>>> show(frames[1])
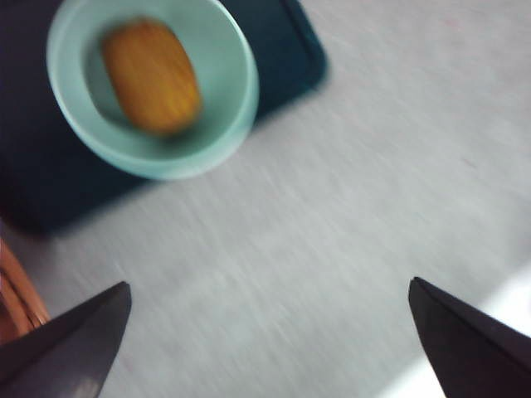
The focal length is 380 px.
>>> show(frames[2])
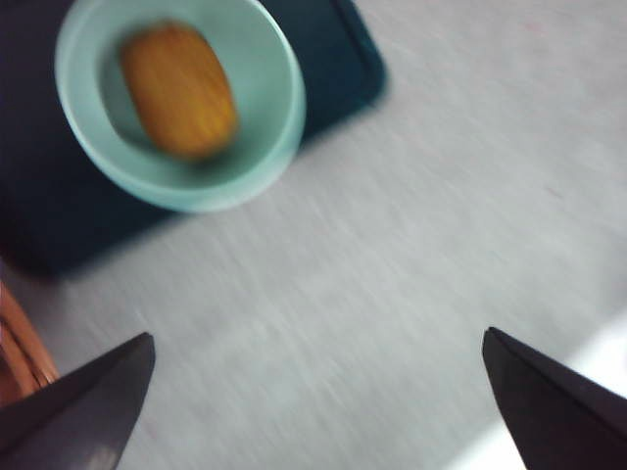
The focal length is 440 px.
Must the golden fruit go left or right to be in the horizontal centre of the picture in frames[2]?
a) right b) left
a
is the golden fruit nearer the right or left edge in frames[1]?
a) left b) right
a
